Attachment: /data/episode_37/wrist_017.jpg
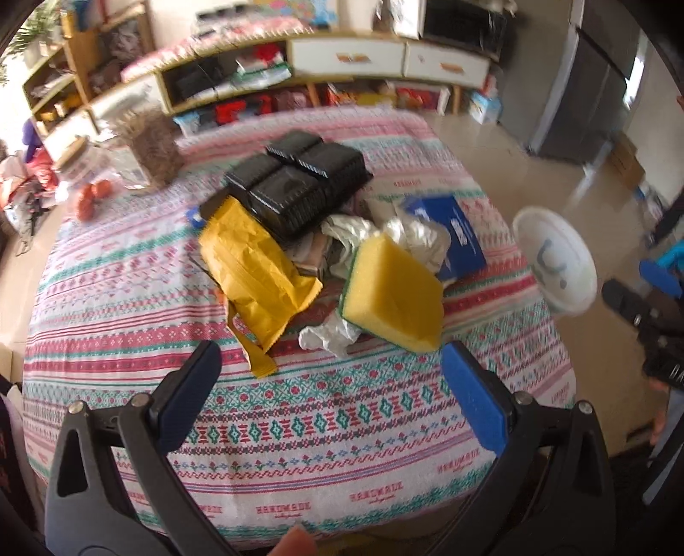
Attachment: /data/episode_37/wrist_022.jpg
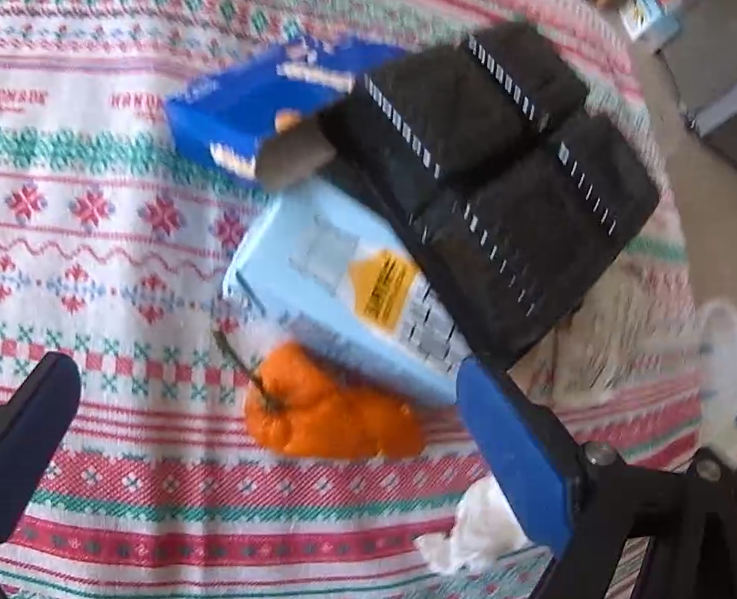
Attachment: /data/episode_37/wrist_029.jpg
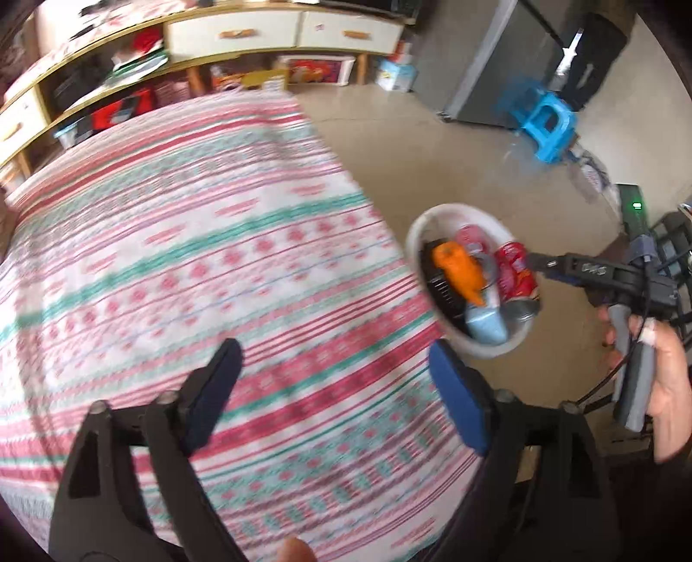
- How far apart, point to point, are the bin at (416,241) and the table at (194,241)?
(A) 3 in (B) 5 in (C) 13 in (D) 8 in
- (D)
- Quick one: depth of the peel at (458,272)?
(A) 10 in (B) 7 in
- (A)
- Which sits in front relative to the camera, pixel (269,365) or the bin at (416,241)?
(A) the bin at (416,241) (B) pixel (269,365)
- (B)
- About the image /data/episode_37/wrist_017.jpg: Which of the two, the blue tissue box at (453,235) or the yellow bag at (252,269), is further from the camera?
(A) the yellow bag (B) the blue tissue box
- (B)
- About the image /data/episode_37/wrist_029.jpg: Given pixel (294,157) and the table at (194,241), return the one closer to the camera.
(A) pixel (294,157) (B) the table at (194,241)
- (B)
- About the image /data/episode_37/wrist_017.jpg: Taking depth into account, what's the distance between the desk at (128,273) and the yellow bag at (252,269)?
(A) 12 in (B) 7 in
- (B)
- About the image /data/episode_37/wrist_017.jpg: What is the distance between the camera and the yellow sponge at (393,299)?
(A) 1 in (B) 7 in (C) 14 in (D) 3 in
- (B)
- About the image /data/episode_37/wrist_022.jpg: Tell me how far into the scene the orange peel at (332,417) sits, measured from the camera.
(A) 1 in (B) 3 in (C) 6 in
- (C)
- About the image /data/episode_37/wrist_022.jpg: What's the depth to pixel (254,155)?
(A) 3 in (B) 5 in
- (B)
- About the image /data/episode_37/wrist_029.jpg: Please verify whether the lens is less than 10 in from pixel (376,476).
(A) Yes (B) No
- (A)
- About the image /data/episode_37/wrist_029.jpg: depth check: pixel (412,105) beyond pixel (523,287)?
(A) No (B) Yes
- (B)
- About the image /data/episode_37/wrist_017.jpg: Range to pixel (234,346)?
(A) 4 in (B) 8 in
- (B)
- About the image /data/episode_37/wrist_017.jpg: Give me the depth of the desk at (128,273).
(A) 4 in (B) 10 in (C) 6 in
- (B)
